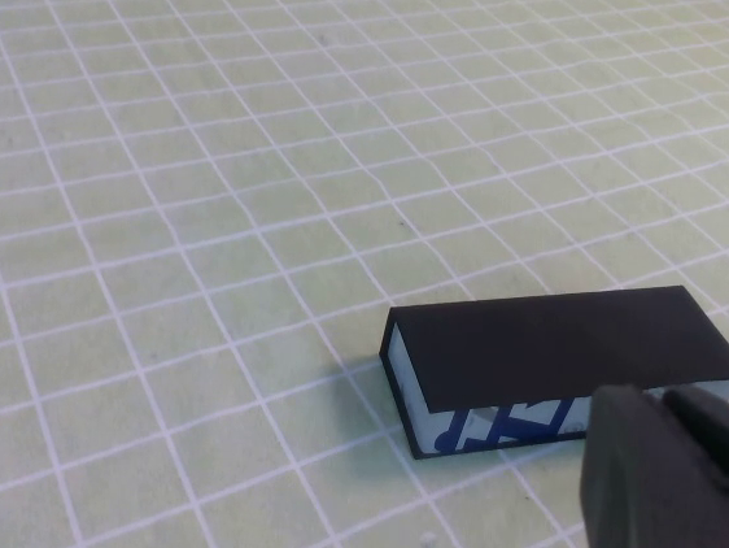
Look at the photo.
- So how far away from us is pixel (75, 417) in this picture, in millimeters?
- 371 millimeters
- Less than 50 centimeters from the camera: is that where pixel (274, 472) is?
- yep
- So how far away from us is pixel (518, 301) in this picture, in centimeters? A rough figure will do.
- 41 centimeters
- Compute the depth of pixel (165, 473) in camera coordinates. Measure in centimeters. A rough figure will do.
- 36 centimeters
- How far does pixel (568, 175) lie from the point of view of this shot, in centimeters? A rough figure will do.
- 58 centimeters
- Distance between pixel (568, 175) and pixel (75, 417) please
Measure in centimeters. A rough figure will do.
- 38 centimeters
